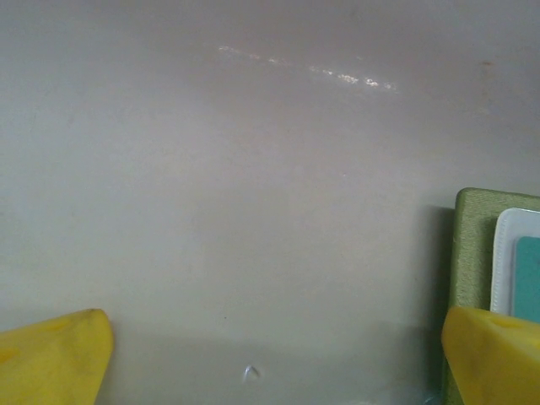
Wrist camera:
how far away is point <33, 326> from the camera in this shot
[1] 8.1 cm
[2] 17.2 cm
1
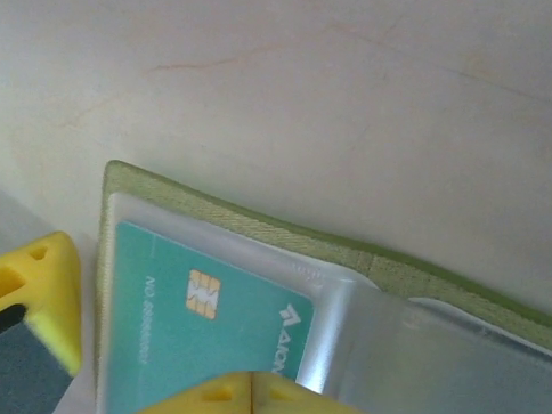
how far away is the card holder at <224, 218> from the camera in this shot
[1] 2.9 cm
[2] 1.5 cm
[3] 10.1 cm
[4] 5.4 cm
3
